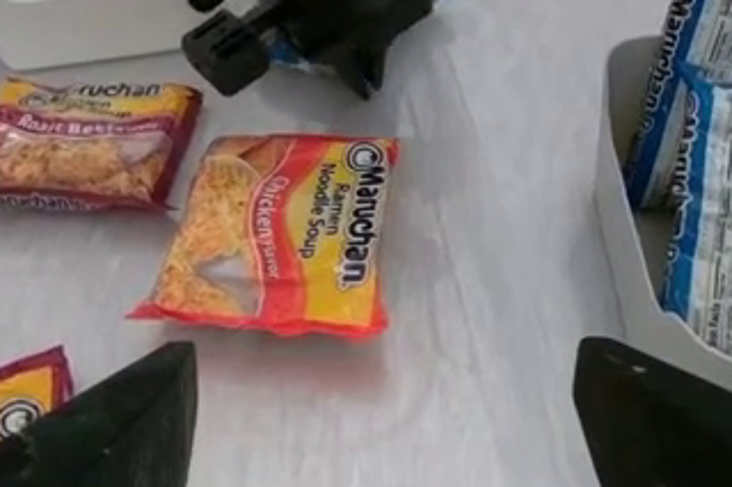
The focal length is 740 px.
The packet located at <271, 268> left of the gripper? Format: JSON
Answer:
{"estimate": true}
Along the gripper's forward direction, how far do the fingertips have left to the packet located at <271, 268>? [cm] Format: JSON
Answer:
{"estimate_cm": 23.6}
